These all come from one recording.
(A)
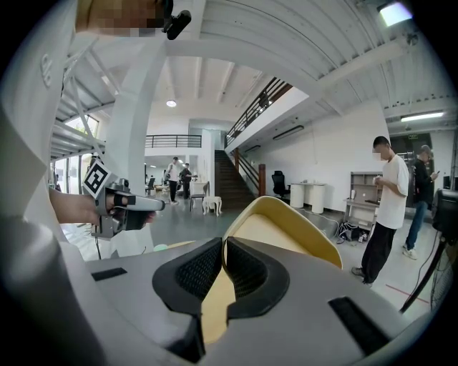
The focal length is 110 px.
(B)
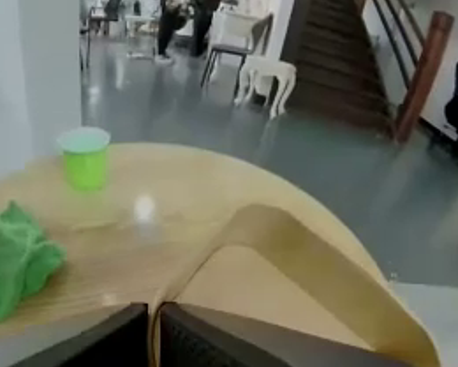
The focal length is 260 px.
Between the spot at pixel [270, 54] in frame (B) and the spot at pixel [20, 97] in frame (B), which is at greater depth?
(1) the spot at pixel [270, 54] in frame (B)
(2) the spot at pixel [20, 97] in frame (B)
1
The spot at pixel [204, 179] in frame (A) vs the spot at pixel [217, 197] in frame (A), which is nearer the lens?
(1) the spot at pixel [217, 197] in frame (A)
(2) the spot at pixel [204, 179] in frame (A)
1
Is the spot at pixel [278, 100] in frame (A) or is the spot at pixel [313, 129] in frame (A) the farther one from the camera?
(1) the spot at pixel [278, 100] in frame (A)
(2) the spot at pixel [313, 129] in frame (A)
2
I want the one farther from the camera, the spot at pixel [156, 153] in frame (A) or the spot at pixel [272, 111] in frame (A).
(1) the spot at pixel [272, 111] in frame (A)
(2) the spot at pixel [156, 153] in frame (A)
2
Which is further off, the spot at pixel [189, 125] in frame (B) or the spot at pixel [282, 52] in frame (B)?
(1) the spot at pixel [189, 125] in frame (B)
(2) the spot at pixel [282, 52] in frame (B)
2
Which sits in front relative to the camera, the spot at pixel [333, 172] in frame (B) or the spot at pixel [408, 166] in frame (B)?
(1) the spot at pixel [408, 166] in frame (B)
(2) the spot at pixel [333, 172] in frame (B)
2
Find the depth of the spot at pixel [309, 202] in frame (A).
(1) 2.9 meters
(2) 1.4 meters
1
